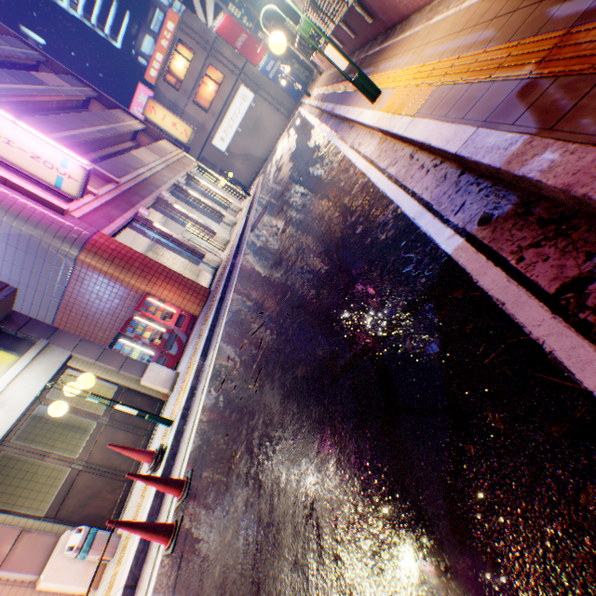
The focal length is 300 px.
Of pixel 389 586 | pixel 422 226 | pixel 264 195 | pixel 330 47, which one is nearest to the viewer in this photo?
pixel 389 586

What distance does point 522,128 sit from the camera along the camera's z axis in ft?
6.28

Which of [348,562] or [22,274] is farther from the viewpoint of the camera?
[22,274]

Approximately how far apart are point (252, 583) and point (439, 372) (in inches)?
84.3

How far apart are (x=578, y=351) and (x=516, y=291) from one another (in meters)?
0.45

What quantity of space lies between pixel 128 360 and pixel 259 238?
17.5ft

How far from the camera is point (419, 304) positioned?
222cm

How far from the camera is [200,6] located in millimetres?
26062

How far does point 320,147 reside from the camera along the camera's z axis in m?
8.77

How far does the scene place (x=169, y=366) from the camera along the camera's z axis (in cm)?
946

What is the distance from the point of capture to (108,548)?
5.07 m

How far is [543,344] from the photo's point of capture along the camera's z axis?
1.41m

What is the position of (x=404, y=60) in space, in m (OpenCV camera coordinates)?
(1.79, -4.00, 5.01)

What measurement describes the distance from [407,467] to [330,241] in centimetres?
326

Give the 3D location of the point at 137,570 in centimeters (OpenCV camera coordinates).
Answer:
(-224, 380, 416)

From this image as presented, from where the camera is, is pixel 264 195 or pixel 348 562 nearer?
pixel 348 562

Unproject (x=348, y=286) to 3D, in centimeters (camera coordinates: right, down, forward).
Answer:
(56, -13, 327)

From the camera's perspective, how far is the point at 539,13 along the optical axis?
2.38m

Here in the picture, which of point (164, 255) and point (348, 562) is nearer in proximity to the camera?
point (348, 562)

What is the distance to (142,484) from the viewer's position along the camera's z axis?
5.95 m

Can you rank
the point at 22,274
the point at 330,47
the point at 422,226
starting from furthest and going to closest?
1. the point at 22,274
2. the point at 330,47
3. the point at 422,226

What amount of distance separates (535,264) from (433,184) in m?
1.49

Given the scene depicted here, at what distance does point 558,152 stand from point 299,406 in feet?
8.73
